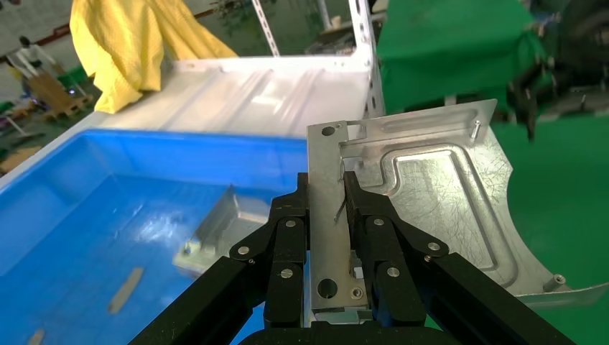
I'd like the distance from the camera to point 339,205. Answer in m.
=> About 0.153 m.
